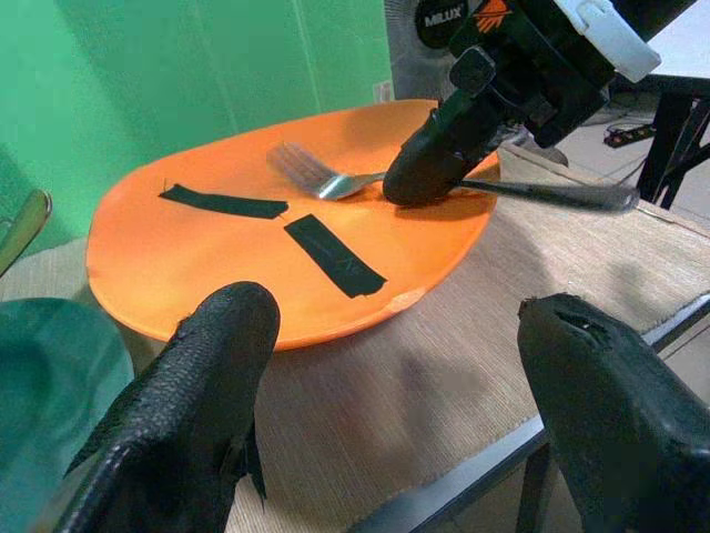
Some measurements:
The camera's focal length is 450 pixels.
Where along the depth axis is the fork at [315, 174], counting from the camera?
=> ~27 cm
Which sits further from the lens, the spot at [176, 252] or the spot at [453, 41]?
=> the spot at [176, 252]
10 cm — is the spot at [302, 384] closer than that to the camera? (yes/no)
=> no
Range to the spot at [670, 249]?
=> ~25 cm
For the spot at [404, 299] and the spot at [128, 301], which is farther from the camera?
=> the spot at [128, 301]
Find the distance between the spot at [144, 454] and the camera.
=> ~6 cm
